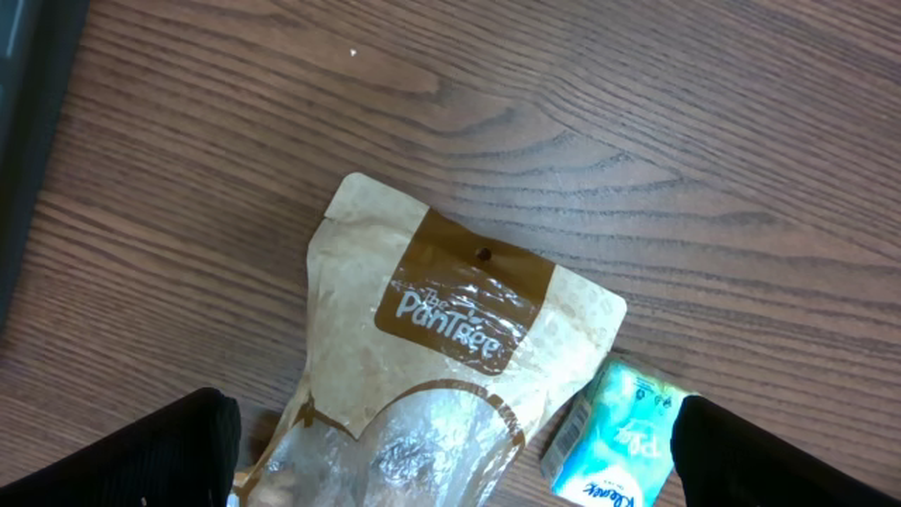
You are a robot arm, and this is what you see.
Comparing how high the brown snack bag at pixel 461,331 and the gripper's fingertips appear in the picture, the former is higher.
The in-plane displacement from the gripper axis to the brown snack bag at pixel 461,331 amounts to 0.005 metres to the right and 0.057 metres down.
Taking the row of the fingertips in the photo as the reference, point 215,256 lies above it.
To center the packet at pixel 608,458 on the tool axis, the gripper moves 0.077 metres to the right and 0.115 metres down.
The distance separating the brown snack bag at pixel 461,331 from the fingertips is 0.123 metres.
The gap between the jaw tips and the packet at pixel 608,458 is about 0.163 metres.
